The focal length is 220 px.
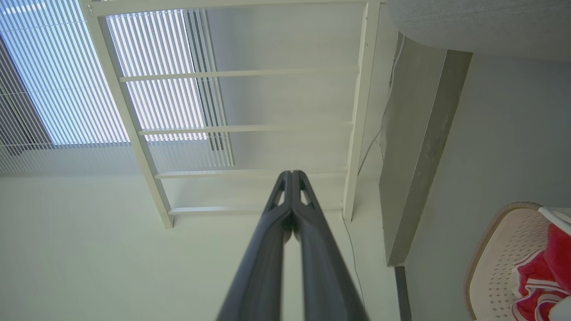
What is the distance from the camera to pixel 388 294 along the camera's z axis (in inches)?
36.32

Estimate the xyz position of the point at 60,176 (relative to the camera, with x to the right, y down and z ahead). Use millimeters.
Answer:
(-1249, 88, 1160)

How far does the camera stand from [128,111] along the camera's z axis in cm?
74.7

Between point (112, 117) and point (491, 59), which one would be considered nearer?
point (491, 59)

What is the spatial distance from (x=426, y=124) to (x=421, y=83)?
0.130 meters

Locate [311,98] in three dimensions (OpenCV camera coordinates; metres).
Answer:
(0.119, -0.281, 0.987)

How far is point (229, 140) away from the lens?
1031mm

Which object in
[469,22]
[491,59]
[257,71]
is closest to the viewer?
[469,22]

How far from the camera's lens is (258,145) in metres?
1.072

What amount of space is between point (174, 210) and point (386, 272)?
0.995 m

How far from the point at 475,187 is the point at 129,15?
1.161 metres

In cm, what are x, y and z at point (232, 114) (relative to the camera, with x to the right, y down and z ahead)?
(-24.6, -21.5, 101.8)

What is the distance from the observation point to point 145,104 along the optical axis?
32.42 inches

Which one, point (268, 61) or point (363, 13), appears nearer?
point (363, 13)

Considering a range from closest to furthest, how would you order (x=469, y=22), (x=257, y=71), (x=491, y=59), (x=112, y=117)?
(x=469, y=22) < (x=491, y=59) < (x=257, y=71) < (x=112, y=117)

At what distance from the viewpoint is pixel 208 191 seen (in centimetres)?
106.2

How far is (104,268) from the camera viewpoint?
96.6 centimetres

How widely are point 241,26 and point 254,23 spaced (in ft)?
0.173

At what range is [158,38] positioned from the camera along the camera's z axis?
0.729 meters

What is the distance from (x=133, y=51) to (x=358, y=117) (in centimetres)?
82.7

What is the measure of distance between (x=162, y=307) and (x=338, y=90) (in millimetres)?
1216

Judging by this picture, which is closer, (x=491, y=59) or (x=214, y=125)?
(x=491, y=59)

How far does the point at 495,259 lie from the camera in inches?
15.18
